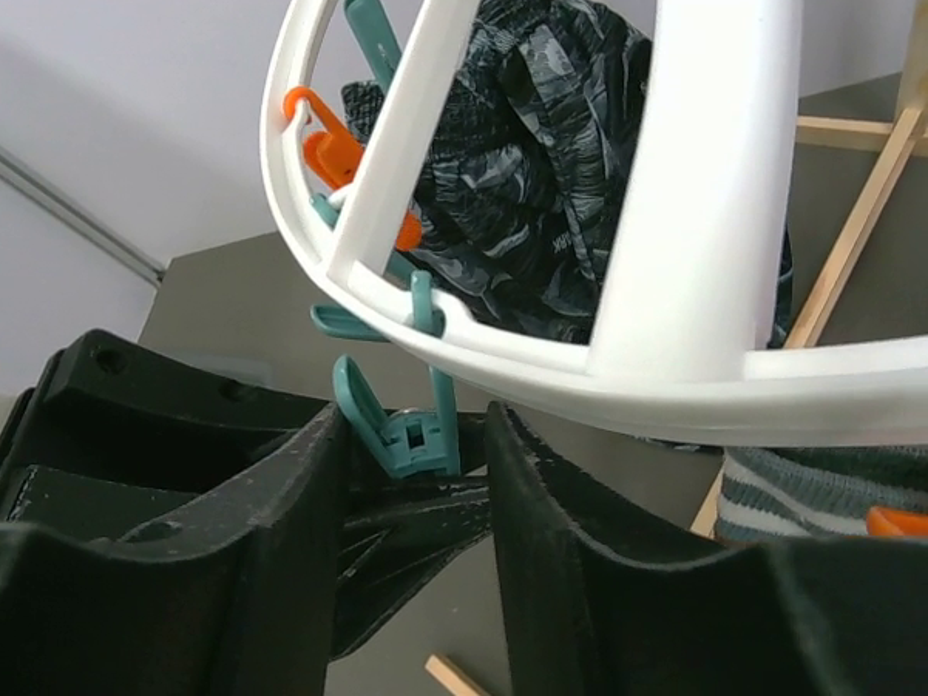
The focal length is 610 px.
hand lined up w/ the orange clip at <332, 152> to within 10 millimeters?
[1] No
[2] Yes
1
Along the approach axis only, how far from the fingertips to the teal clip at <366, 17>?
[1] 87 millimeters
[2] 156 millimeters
2
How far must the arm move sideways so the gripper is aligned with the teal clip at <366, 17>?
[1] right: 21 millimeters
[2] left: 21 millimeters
2
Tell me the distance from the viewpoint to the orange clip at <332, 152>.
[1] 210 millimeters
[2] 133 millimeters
1
